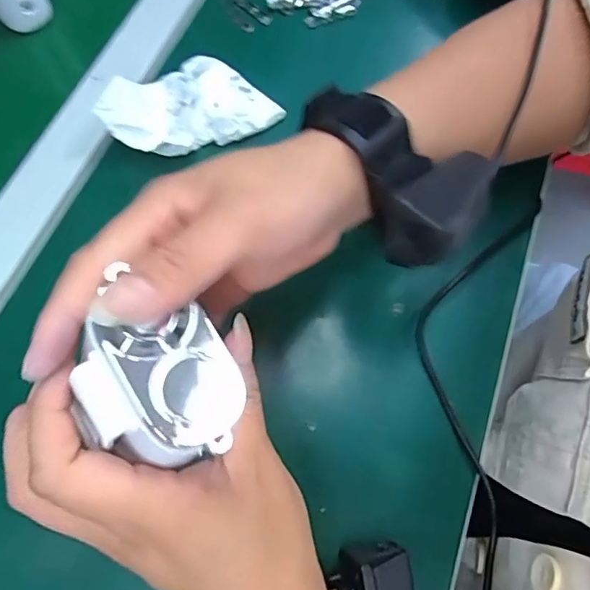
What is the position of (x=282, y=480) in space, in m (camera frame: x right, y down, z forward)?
(-0.005, 0.075, 0.224)

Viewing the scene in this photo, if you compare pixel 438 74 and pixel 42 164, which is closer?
pixel 438 74

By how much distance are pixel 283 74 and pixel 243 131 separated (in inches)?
2.54

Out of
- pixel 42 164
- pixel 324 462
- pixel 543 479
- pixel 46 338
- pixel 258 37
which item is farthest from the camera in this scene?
pixel 258 37

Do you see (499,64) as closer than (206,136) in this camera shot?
Yes

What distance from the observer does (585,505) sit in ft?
0.715

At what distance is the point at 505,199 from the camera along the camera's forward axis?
32.2 centimetres

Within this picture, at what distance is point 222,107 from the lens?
14.13 inches

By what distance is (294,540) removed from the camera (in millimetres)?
218

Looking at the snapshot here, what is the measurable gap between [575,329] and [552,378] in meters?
0.027

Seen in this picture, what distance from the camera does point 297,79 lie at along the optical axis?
374mm

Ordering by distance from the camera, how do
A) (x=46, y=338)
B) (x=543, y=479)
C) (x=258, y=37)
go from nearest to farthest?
(x=46, y=338), (x=543, y=479), (x=258, y=37)

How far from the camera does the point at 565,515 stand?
0.736ft

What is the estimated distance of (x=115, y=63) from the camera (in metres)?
0.386

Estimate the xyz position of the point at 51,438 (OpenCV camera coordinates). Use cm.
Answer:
(-8.5, 4.9, 18.7)

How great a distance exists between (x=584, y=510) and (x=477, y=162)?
155 millimetres

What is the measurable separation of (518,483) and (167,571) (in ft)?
0.525

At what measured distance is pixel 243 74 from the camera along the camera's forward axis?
369mm

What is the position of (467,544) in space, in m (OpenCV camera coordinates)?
(0.102, 0.144, 0.323)

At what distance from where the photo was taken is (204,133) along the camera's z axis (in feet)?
1.151

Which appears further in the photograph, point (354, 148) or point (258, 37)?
point (258, 37)

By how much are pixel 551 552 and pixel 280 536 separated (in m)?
0.113
